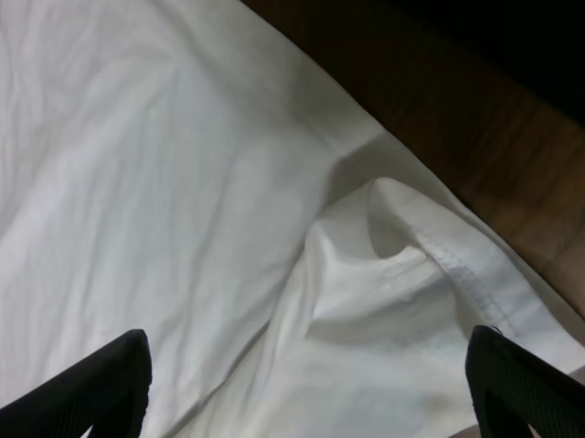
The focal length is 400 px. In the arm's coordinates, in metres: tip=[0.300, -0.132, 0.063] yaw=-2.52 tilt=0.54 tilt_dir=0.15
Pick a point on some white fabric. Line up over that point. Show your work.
White fabric: pixel (173, 142)
Where the gripper would land: (396, 268)
Offset right in the image ≈ -0.121 m
Offset up in the image ≈ 0.050 m
Image right, in the arm's axes = (cos(yaw), sin(yaw)) = (cos(-2.52), sin(-2.52)) = (-0.813, -0.582)
Image up, in the arm's axes = (-sin(yaw), cos(yaw)) = (0.582, -0.813)
Move = offset right × image right + offset up × image up = -0.121 × (-0.813, -0.582) + 0.050 × (0.582, -0.813) = (0.127, 0.030) m
Target = tip + move = (0.300, -0.132) + (0.127, 0.030) = (0.427, -0.102) m
Length of the move = √(0.127² + 0.030²) = 0.130 m
Already lined up (within 0.02 m)? 0.130 ≥ 0.02, so no
